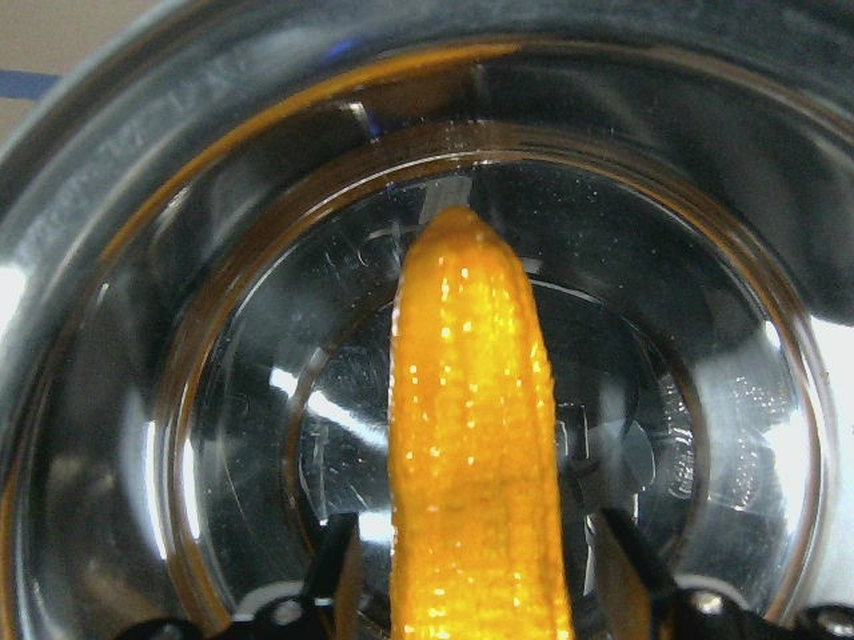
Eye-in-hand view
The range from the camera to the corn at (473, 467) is 16.2 centimeters.
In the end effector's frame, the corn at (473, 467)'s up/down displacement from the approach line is 2.0 centimeters up.
